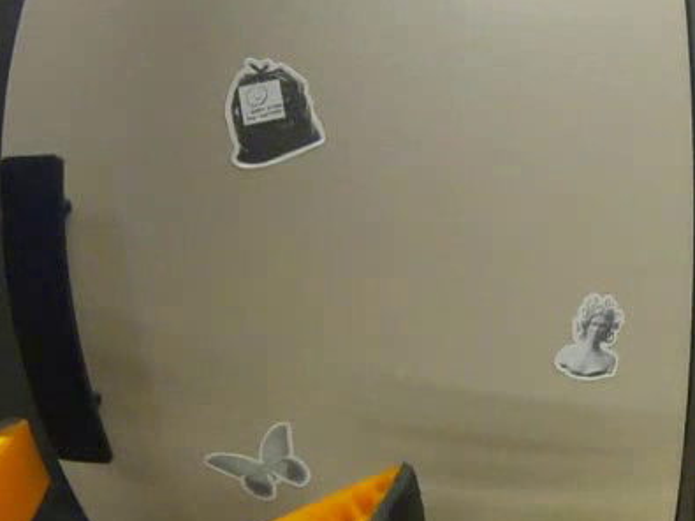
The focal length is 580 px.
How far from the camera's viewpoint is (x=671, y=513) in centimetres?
29.6

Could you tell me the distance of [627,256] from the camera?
272 millimetres

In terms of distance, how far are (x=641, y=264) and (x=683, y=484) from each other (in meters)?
0.180

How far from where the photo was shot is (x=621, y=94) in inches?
10.21

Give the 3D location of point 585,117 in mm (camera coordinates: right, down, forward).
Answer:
(119, -85, 260)

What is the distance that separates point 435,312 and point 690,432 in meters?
0.192

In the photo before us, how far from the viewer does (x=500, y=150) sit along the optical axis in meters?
0.261

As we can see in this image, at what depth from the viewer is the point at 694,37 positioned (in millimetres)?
255

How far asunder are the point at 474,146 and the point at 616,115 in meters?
0.083

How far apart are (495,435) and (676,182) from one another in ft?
0.625

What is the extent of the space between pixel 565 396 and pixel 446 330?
8.2 centimetres

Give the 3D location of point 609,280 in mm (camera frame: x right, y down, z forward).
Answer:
(138, 14, 273)

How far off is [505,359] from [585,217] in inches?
3.71

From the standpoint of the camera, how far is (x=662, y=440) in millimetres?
288

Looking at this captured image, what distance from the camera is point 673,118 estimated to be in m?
0.263

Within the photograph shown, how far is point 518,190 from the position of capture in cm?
26.4

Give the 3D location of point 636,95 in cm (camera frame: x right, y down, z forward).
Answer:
(15.1, -10.2, 26.0)

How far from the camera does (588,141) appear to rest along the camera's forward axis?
0.860 feet
